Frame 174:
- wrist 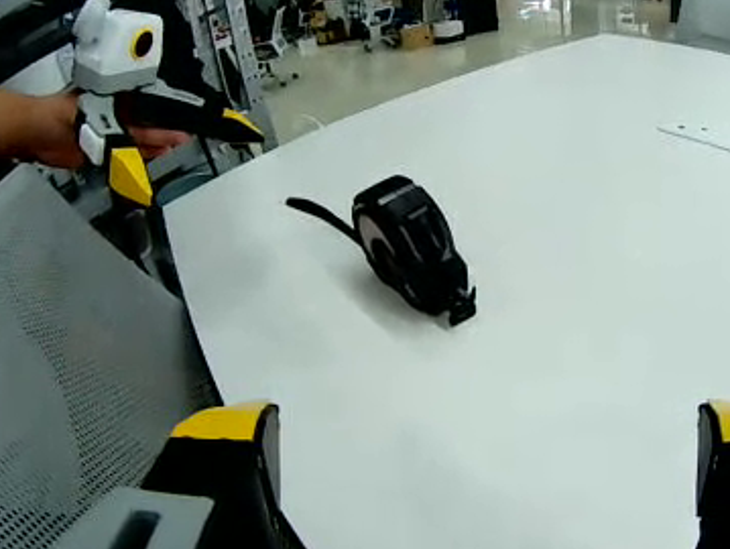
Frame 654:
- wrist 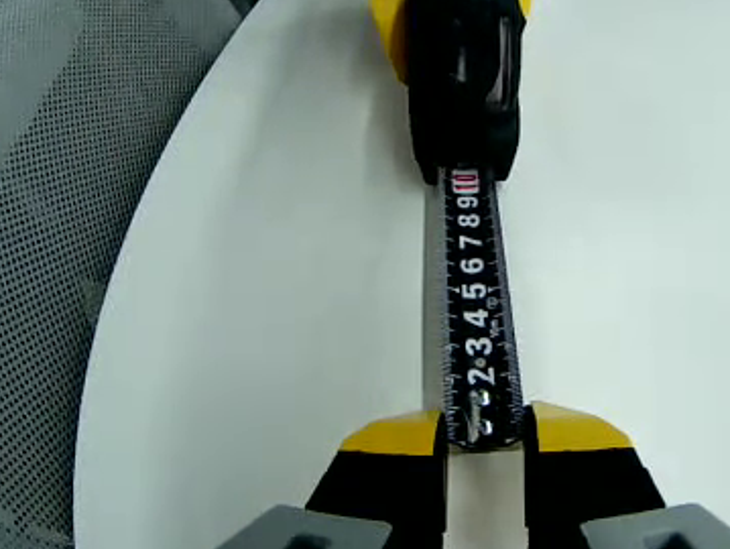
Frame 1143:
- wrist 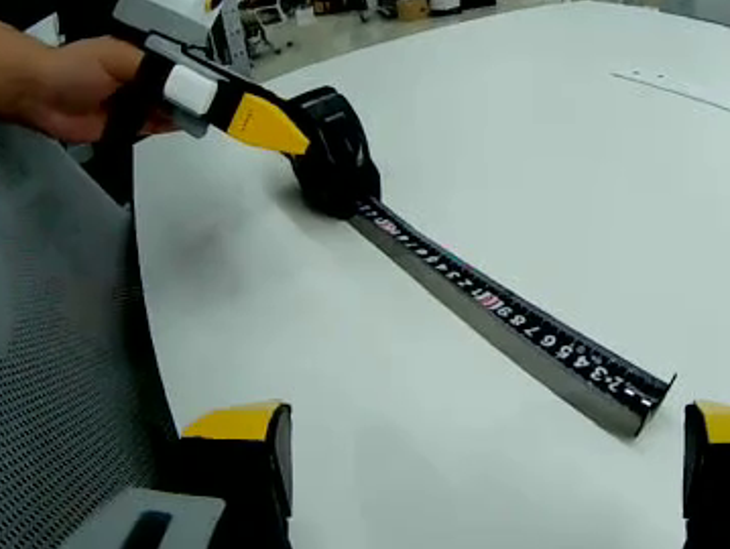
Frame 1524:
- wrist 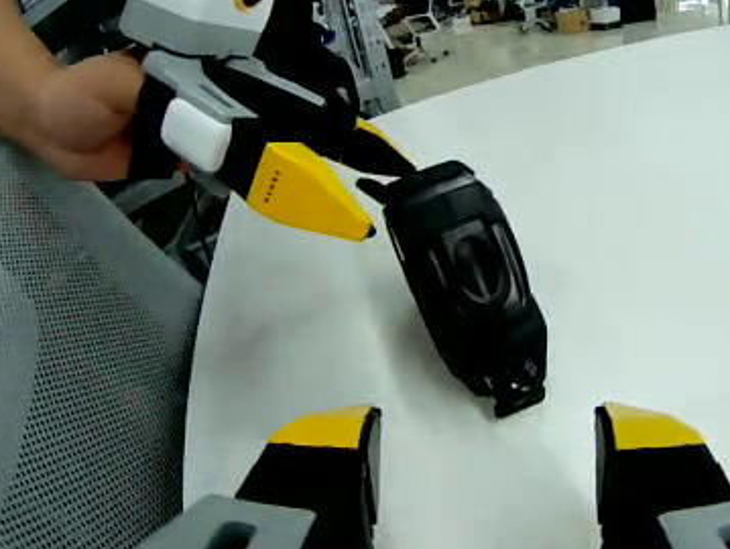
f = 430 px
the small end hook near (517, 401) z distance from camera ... 17cm
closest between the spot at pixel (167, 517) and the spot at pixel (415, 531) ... the spot at pixel (415, 531)
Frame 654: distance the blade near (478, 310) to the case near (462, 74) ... 8cm
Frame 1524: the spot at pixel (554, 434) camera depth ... 16cm
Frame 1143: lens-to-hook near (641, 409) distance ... 14cm
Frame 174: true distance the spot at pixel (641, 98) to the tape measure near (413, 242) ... 53cm
